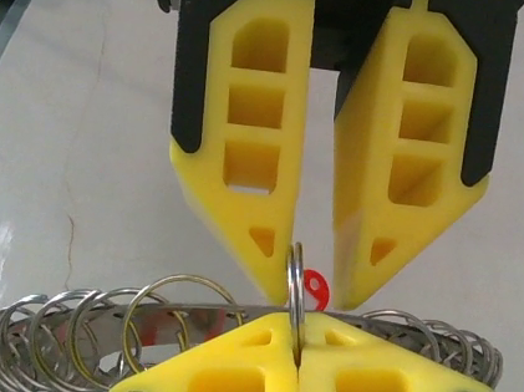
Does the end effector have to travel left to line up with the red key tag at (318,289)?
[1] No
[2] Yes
[1]
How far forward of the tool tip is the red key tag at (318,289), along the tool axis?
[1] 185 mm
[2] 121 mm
[2]
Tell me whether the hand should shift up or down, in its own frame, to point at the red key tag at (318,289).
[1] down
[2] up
[1]
